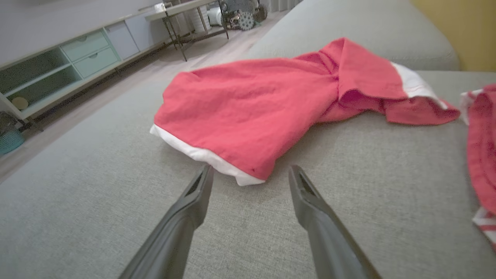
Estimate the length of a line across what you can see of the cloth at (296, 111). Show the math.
True size ≈ 27.2 cm
Edge pixels: (164, 140), (426, 83)
Size in the image = √((426 − 164)² + (140 − 83)²) = 268 px
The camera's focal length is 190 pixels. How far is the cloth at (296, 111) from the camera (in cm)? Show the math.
Depth = focal length × true size ÷ size in the image = 190 × 27.2 ÷ 268 = 19.3 cm
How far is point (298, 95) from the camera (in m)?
0.196
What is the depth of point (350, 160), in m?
0.175
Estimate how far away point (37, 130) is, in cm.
153.3
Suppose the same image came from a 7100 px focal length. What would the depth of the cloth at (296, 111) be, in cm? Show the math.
Depth = focal length × true size ÷ size in the image = 7100 × 27.2 ÷ 268 = 720.6 cm
